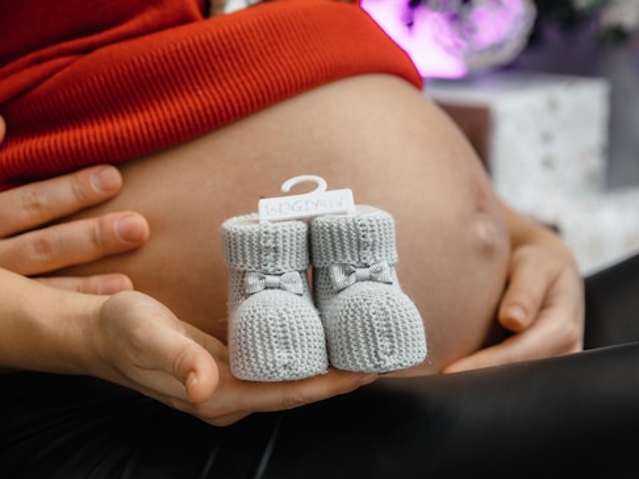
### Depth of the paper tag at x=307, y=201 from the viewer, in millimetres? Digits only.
762

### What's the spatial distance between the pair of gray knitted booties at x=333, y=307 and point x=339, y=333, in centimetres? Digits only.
2

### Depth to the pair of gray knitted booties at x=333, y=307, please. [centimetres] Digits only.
74

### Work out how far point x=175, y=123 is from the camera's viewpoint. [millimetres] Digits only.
875

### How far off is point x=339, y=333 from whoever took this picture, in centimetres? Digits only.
72

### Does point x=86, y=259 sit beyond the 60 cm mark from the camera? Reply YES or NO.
YES

